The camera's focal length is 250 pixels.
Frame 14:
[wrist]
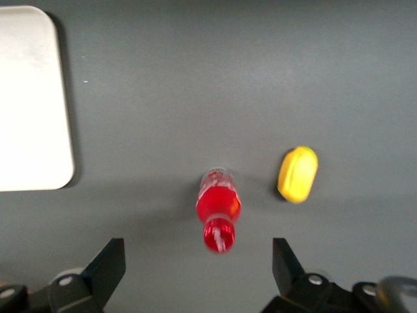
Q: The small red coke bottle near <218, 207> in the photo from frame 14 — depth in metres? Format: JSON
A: {"estimate_m": 0.244}
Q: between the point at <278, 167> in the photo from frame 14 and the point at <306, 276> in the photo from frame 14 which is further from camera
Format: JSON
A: {"estimate": "point at <278, 167> in the photo from frame 14"}
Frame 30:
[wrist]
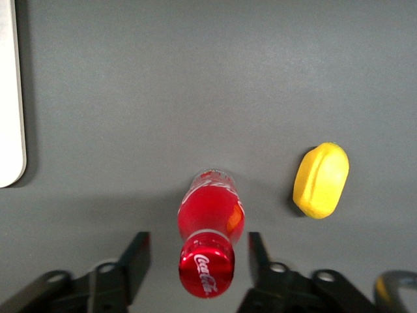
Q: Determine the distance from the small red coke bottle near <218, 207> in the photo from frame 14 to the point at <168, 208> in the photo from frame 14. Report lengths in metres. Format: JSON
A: {"estimate_m": 0.170}
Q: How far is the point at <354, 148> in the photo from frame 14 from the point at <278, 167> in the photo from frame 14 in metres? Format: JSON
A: {"estimate_m": 0.120}
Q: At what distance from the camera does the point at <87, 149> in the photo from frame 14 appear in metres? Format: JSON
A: {"estimate_m": 0.381}
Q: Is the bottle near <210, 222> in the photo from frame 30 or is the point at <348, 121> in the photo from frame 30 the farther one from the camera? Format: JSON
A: {"estimate": "point at <348, 121> in the photo from frame 30"}
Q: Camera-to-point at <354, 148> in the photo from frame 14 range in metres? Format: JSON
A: {"estimate_m": 0.380}
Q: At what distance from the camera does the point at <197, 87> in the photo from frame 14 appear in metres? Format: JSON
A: {"estimate_m": 0.368}
